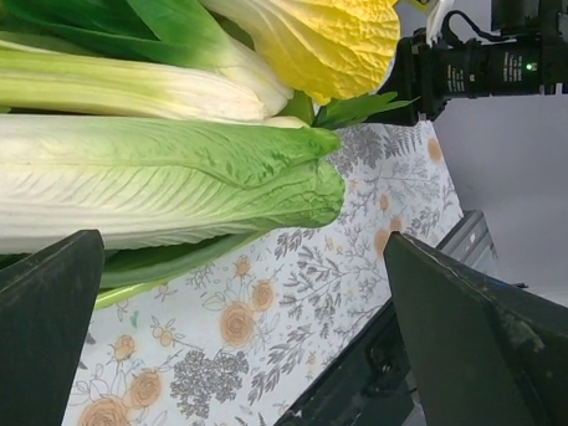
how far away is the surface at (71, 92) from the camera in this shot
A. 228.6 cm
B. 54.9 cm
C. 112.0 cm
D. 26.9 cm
D
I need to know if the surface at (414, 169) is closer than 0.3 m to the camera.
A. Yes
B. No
B
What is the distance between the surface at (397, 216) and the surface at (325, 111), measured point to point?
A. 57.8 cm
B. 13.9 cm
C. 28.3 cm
C
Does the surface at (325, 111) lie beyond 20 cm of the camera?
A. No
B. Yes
B
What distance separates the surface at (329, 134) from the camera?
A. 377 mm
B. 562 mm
A
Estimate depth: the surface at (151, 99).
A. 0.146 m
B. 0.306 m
B
